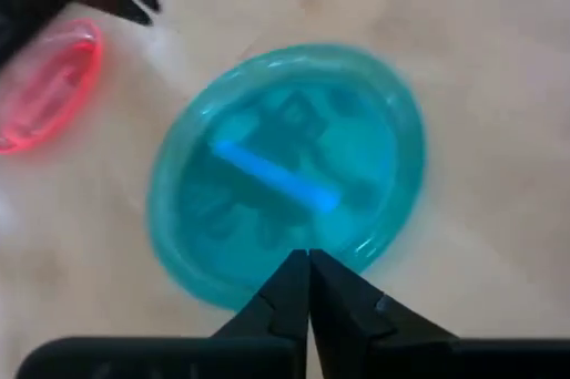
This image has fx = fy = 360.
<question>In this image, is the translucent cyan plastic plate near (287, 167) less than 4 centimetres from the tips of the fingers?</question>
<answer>no</answer>
